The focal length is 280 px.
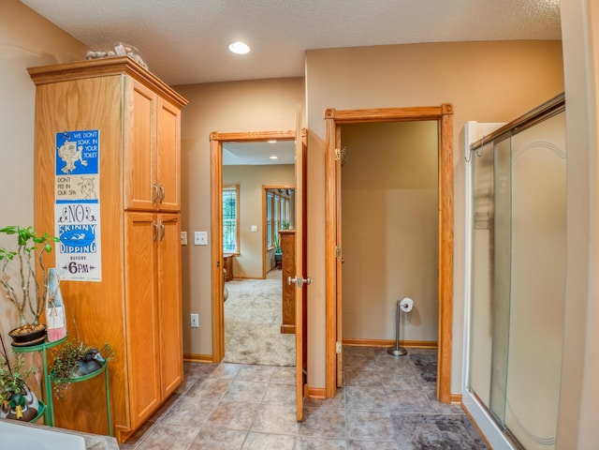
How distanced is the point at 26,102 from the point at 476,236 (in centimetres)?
287

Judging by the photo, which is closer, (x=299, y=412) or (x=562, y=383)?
(x=562, y=383)

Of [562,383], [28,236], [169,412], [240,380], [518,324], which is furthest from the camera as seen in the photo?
[240,380]

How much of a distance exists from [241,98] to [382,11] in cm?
135

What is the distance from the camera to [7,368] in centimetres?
145

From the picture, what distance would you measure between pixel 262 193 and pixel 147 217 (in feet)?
15.0

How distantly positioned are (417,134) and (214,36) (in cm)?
209

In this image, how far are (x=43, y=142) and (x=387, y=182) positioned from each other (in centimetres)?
272

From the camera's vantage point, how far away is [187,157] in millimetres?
2607

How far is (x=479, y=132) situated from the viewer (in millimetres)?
1894

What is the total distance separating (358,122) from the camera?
2.08 m

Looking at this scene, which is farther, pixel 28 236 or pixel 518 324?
pixel 518 324

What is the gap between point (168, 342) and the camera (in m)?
1.96

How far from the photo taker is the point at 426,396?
2096 millimetres

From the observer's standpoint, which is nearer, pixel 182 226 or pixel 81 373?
pixel 81 373

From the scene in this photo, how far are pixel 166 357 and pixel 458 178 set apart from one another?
2381 millimetres

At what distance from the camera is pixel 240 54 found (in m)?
2.14

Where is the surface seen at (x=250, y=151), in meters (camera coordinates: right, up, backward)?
(-0.85, 1.27, -4.87)

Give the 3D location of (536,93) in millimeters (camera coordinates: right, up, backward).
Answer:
(1664, 922, -1973)

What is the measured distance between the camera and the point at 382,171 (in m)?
2.94

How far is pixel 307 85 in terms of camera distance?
2.08m

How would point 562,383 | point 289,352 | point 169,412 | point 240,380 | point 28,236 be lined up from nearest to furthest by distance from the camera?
point 562,383
point 28,236
point 169,412
point 240,380
point 289,352

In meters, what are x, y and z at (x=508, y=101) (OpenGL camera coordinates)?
(1.47, 0.86, -1.98)
